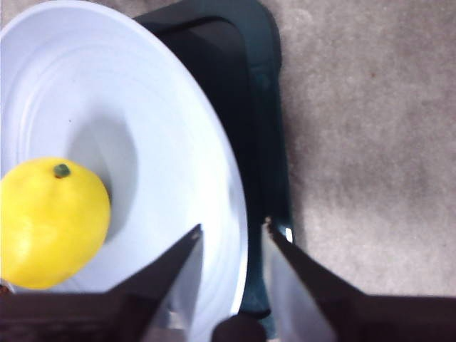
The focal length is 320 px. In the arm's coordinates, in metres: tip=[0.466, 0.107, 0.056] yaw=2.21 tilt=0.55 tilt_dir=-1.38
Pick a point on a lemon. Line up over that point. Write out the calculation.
Lemon: pixel (49, 224)
Spot straight below the gripper: (237, 246)
Error right in the image ~ -0.077 m
Error up in the image ~ 0.002 m
Image right, in the arm's axes = (cos(yaw), sin(yaw)) = (cos(2.21), sin(2.21)) = (-0.597, 0.803)
Image up, in the arm's axes = (-sin(yaw), cos(yaw)) = (-0.803, -0.597)
Move = error right * image right + error up * image up = -0.077 * (-0.597, 0.803) + 0.002 * (-0.803, -0.597) = (0.044, -0.063) m
Goal = tip + move = (0.466, 0.107) + (0.044, -0.063) = (0.510, 0.044) m
Length of the move = sqrt(0.044**2 + (-0.063)**2) = 0.077 m
Lined up to begin with (within 0.02 m)? 0.077 >= 0.02, so no
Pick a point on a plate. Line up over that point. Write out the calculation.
Plate: pixel (142, 107)
Spot straight below the gripper: (237, 246)
Error right in the image ~ -0.058 m
Error up in the image ~ 0.054 m
Image right, in the arm's axes = (cos(yaw), sin(yaw)) = (cos(2.21), sin(2.21)) = (-0.597, 0.803)
Image up, in the arm's axes = (-sin(yaw), cos(yaw)) = (-0.803, -0.597)
Move = error right * image right + error up * image up = -0.058 * (-0.597, 0.803) + 0.054 * (-0.803, -0.597) = (-0.009, -0.079) m
Goal = tip + move = (0.466, 0.107) + (-0.009, -0.079) = (0.457, 0.028) m
Length of the move = sqrt((-0.009)**2 + (-0.079)**2) = 0.080 m
Lined up to begin with (within 0.02 m)? 0.080 >= 0.02, so no
